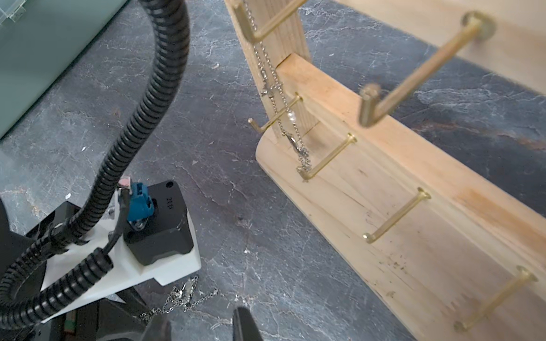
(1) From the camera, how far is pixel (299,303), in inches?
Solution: around 9.0 inches
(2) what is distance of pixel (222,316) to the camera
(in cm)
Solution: around 23.5 centimetres
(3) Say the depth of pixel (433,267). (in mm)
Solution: around 216 millimetres
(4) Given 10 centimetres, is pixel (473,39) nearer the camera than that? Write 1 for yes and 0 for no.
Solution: 1
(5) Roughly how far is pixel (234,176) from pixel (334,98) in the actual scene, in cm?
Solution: around 13.0 centimetres
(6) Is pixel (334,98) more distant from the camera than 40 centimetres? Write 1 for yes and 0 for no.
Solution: 0
